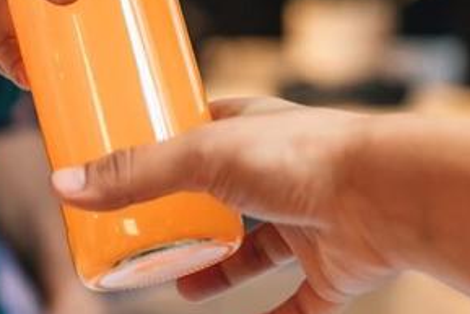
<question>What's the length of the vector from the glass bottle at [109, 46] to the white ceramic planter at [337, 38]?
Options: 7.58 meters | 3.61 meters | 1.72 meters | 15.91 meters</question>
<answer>1.72 meters</answer>
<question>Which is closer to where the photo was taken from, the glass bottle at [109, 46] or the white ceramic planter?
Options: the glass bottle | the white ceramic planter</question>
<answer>the glass bottle</answer>
